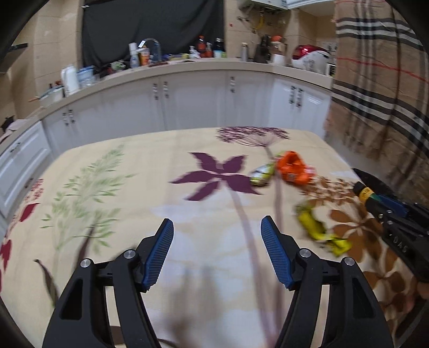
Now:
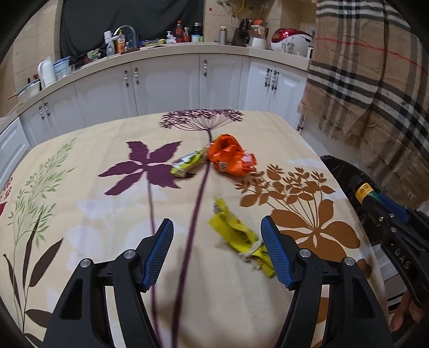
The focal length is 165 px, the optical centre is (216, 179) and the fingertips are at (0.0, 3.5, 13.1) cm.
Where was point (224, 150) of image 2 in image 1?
[293, 163]
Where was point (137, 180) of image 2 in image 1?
[217, 188]
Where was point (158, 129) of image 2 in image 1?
[218, 143]
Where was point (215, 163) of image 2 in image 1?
[284, 174]
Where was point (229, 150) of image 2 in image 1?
[298, 163]
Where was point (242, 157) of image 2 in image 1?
[306, 169]
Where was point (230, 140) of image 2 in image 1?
[297, 156]
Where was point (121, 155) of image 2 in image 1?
[189, 164]
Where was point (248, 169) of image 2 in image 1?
[309, 179]
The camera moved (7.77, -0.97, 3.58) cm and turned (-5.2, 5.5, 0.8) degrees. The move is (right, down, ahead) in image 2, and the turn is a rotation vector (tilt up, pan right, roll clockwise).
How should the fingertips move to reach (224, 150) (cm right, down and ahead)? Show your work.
Same point in image 1: (293, 163)
Lens distortion: too large to triangulate
Depth ≈ 18.2 cm
Right of the camera = (x - centre x) * depth / focal length = (224 - 216) * 18.2 / 165 = 0.9 cm
Down from the camera = (y - centre y) * depth / focal length = (150 - 179) * 18.2 / 165 = -3.2 cm
Offset = (right, down, depth) - fingertips = (0.9, -3.2, 18.2) - (0.0, 3.5, 13.1) = (0.9, -6.7, 5.1) cm
Is that point where the fingertips would close? no
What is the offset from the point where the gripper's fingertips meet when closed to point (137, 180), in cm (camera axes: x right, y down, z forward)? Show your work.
Same point in image 1: (217, 188)
Lens distortion: too large to triangulate
Depth ≈ 18.7 cm
Right of the camera ≈ -9.8 cm
Down from the camera ≈ 0.1 cm
Offset = (right, down, depth) - fingertips = (-9.8, 0.1, 18.7) - (0.0, 3.5, 13.1) = (-9.8, -3.4, 5.6) cm
Is that point where the fingertips would close? no
